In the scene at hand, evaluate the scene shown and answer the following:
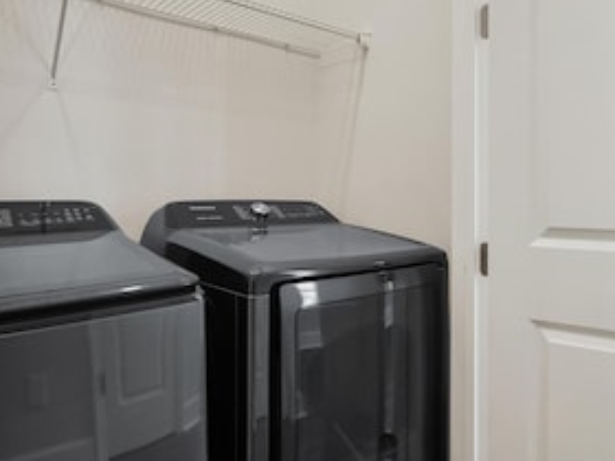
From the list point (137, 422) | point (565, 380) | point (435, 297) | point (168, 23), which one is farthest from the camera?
point (168, 23)

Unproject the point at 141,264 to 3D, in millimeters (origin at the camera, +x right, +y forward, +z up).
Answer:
(-324, 1149, -62)

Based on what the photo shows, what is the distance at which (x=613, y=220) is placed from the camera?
3.75 feet

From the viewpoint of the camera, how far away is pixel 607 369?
118 cm

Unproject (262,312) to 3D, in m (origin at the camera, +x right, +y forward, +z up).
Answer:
(-0.09, 1.20, -0.17)

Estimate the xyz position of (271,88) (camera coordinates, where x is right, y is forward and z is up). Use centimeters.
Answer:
(-13, 206, 55)

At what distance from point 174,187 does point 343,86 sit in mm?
748

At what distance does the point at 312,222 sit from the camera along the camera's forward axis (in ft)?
6.33

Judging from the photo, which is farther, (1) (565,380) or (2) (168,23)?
(2) (168,23)

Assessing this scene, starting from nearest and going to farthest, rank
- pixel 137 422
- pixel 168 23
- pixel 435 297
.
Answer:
pixel 137 422 < pixel 435 297 < pixel 168 23

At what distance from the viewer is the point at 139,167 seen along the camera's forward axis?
1793 mm

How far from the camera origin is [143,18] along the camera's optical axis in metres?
1.75

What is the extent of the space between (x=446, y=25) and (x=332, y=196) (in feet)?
2.63

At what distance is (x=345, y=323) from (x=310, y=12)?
1.41 metres

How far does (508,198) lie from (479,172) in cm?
11

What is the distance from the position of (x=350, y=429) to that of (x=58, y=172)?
109 cm

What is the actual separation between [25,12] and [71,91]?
24cm

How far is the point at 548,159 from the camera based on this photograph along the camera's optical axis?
1.24 meters

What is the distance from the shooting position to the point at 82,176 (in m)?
1.70

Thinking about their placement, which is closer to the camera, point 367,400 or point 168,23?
point 367,400

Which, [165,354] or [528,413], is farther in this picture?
[528,413]

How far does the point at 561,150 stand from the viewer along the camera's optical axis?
1.21 meters

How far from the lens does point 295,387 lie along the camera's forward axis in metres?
1.24
